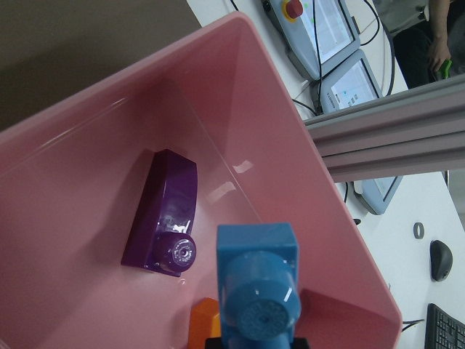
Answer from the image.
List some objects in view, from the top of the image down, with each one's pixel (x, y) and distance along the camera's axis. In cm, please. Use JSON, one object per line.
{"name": "pink plastic bin", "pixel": [73, 173], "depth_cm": 24.3}
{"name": "gray ring", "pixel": [418, 228], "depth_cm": 87.8}
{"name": "purple plastic block", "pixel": [160, 240], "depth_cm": 23.3}
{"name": "black computer mouse", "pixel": [441, 256], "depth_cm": 88.8}
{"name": "orange plastic block", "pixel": [204, 319], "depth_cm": 27.1}
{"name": "black keyboard", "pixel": [443, 331], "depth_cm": 85.9}

